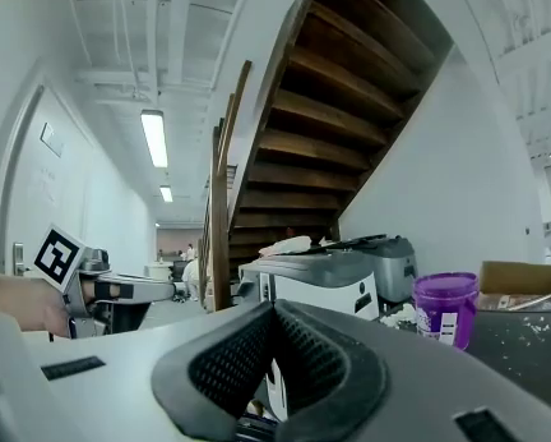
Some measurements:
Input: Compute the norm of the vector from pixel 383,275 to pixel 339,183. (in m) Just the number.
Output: 0.947
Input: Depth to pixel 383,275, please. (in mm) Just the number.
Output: 1131
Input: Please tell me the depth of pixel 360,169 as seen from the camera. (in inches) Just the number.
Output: 67.1
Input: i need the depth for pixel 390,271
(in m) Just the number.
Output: 1.101
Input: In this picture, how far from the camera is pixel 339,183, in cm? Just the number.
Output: 175.3
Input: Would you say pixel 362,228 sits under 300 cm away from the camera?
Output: Yep
